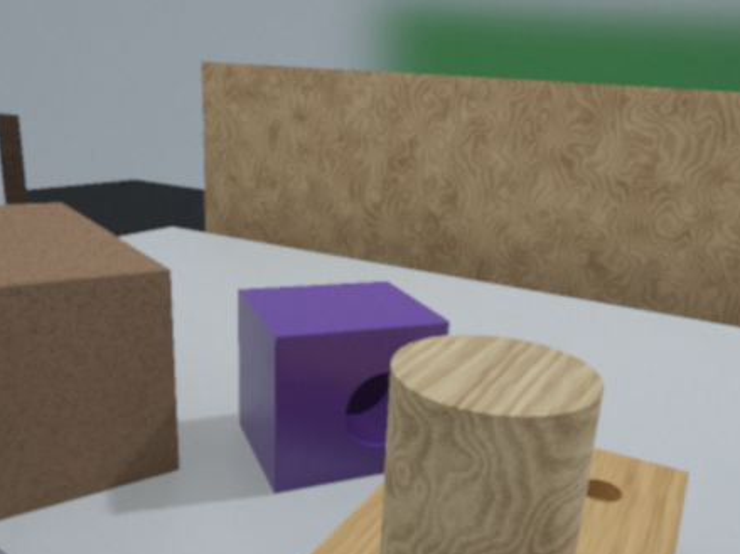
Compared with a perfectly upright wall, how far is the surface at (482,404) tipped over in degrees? 88
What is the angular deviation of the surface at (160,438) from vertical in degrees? 0
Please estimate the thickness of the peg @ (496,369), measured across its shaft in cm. 4.2
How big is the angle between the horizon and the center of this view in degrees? 15
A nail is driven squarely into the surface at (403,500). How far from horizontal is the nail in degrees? 0
